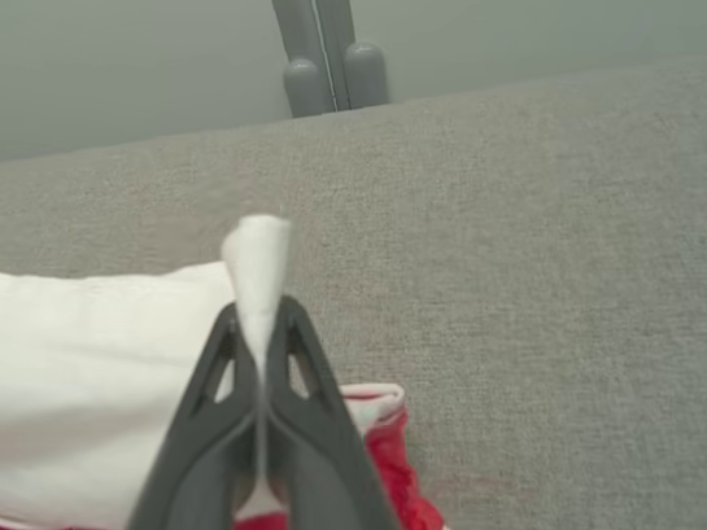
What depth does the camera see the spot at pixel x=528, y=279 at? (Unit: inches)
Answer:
Approximately 10 in.
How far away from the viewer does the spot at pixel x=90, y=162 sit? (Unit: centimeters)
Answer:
Approximately 36 cm.
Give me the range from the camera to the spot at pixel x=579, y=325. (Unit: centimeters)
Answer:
Approximately 23 cm.
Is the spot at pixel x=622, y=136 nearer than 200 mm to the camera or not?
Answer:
No.
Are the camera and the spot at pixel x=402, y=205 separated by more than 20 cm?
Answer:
Yes.
